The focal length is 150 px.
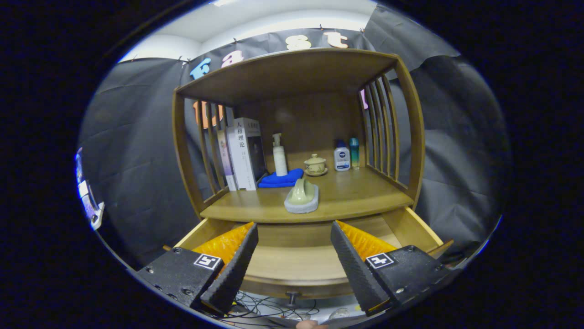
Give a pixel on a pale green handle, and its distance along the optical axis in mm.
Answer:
(301, 196), 296 mm

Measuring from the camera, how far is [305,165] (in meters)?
0.556

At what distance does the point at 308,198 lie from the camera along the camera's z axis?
30.1 cm

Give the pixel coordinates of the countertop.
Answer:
(356, 196)

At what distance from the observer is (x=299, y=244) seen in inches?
12.89

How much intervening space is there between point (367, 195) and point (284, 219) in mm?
208

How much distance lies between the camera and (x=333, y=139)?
0.568 meters

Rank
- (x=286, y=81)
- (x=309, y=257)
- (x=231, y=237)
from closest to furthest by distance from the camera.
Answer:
(x=231, y=237) → (x=309, y=257) → (x=286, y=81)

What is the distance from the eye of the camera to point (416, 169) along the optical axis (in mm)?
230

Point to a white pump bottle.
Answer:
(278, 155)

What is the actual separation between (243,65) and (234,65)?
21 mm

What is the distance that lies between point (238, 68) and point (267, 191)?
40.7 cm

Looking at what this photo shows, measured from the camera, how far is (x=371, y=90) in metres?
0.362

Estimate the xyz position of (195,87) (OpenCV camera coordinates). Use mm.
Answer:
(-269, -245, 257)

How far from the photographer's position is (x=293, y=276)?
0.218m

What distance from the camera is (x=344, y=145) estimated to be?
21.31 inches

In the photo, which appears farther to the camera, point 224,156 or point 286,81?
point 224,156

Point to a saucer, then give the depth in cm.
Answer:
(315, 174), 53.2 cm

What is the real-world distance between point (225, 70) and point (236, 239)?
372mm

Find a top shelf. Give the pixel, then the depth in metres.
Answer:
(292, 73), 0.323 metres

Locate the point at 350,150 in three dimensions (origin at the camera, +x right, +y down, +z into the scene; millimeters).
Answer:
(219, -79, 566)

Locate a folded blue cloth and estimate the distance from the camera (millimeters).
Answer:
[282,179], 485 millimeters

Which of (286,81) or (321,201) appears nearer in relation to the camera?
(321,201)
